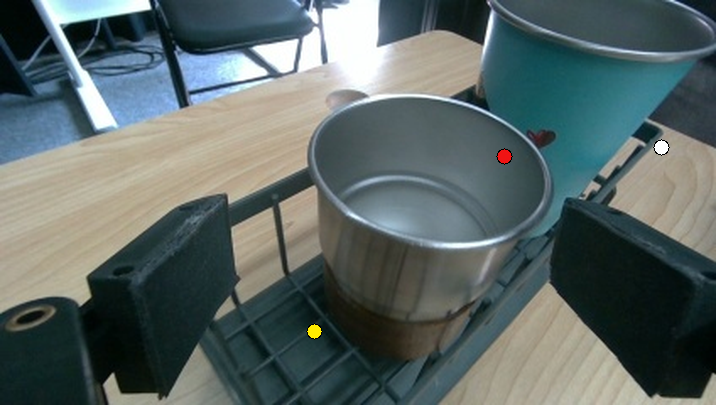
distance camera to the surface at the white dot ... 36.2 centimetres
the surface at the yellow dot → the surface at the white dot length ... 39.2 centimetres
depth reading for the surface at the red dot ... 14.2 centimetres
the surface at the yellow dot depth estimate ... 17.2 centimetres
